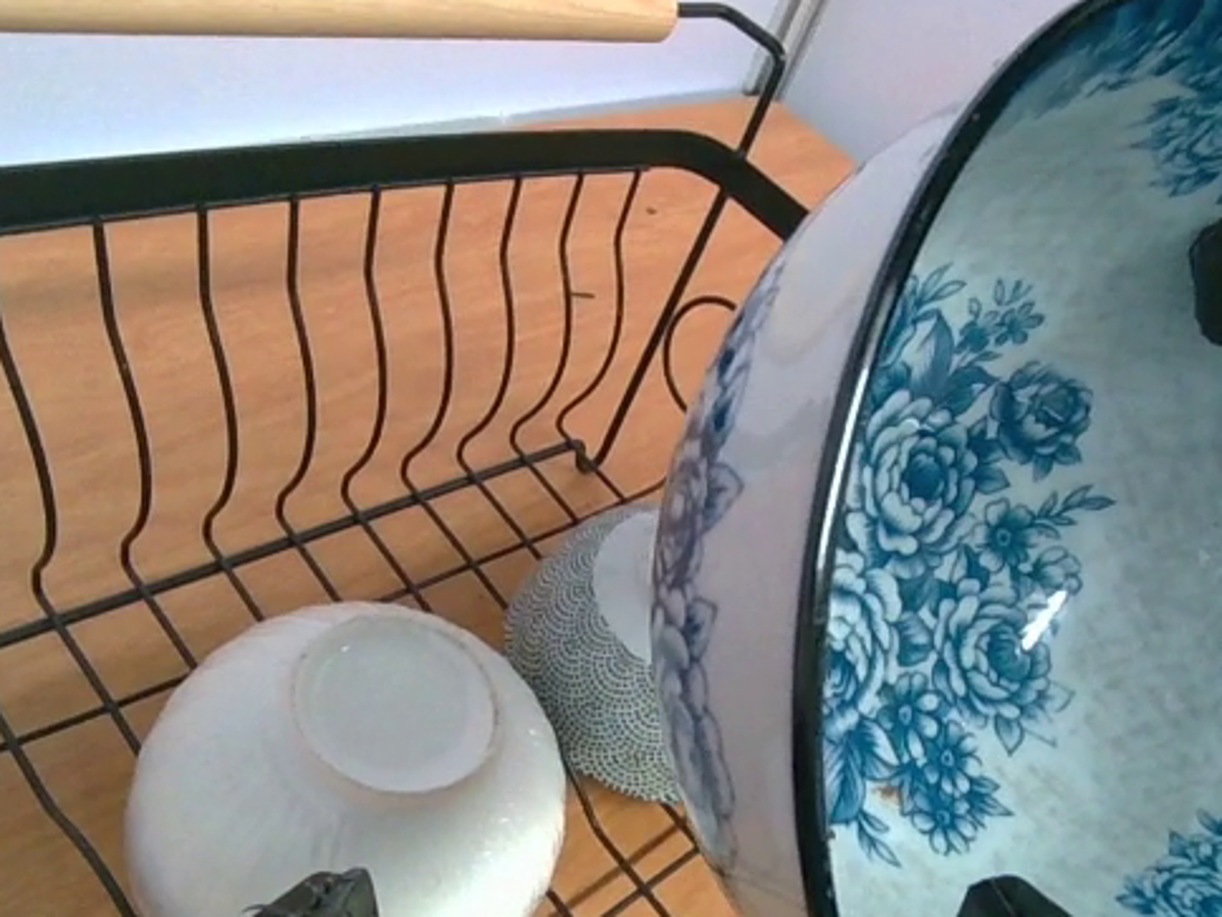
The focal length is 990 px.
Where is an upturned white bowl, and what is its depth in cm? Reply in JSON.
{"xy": [347, 807], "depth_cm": 23.2}
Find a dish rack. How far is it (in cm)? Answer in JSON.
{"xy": [261, 165], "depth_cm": 25.5}
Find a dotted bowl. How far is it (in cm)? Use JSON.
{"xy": [604, 663], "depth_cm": 31.7}
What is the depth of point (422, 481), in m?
0.416
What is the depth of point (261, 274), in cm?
46.4
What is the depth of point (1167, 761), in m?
0.142
